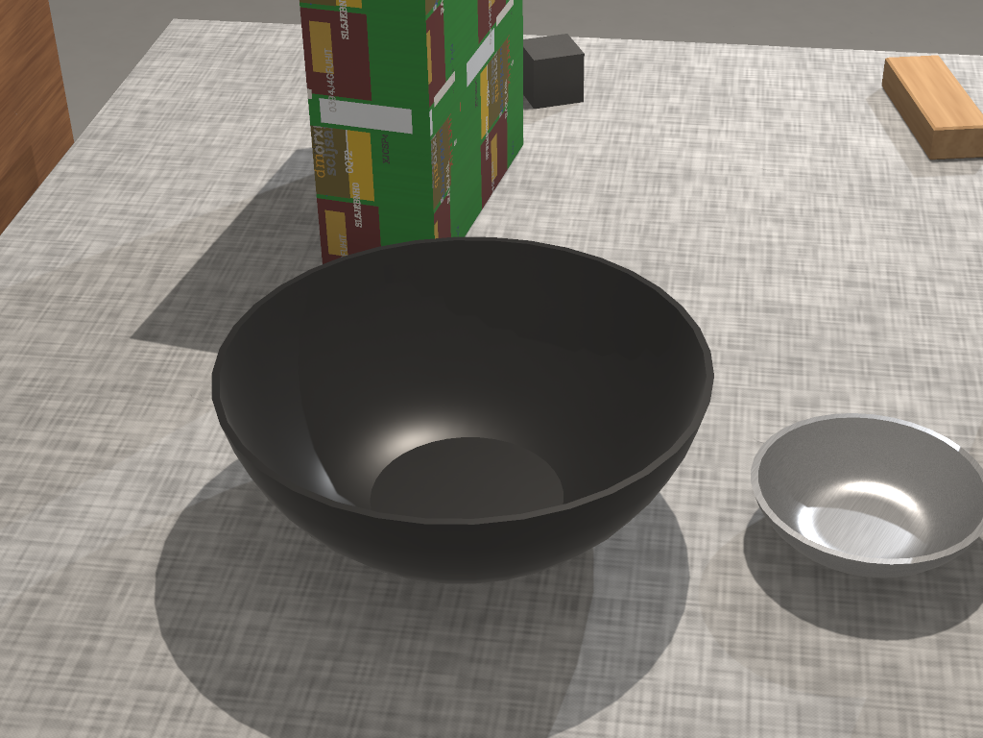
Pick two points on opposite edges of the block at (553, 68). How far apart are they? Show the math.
True size ≈ 4.3 cm
Endpoints: (553, 36), (553, 106)
Size in the image = 106 − 36 = 70 px
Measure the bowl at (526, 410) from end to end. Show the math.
True size ≈ 18.3 cm
Endpoints: (216, 410), (706, 410)
Size in the image = 706 − 216 = 490 px
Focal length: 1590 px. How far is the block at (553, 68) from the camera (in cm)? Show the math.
Distance from the camera = focal length × true size / size in the image = 1590 × 4.3 / 70 = 97.7 cm
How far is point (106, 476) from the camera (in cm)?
68.0
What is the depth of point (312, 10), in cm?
73.9
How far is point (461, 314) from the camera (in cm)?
70.6
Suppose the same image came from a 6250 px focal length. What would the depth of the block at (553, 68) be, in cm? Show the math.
Distance from the camera = focal length × true size / size in the image = 6250 × 4.3 / 70 = 383.9 cm
